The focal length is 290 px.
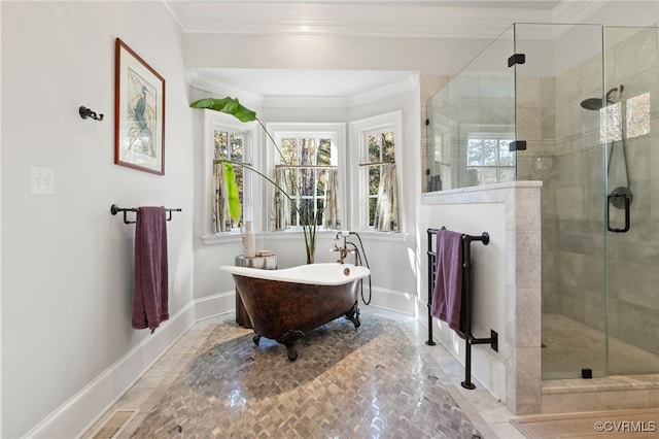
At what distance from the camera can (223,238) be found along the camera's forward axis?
3197 mm

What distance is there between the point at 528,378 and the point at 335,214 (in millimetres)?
2417

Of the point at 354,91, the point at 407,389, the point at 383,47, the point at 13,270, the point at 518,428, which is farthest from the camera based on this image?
the point at 354,91

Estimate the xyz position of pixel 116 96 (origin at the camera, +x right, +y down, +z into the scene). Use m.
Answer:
(-1.30, -0.75, 1.76)

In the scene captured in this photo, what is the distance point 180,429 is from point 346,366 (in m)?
1.07

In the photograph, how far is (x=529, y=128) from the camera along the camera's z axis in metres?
2.78

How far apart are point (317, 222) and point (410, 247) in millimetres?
1173

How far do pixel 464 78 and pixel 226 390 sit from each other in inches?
118

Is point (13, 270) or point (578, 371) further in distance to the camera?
point (578, 371)

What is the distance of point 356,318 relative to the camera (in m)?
2.76

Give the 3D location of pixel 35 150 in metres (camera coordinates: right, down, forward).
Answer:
(-1.26, -0.29, 1.24)

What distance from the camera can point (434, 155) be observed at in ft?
9.32

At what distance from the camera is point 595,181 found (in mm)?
2211

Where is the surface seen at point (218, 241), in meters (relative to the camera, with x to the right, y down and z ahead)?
(-1.21, 0.24, 3.16)

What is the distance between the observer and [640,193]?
84.4 inches

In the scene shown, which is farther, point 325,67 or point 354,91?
point 354,91

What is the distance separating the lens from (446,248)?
6.67ft

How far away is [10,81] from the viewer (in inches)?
44.8

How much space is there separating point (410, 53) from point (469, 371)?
9.29ft

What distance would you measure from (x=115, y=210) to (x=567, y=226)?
3455 mm

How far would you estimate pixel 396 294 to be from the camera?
10.6 feet

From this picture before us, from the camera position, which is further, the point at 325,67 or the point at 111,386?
the point at 325,67

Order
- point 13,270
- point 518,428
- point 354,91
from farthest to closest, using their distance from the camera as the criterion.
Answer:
1. point 354,91
2. point 518,428
3. point 13,270
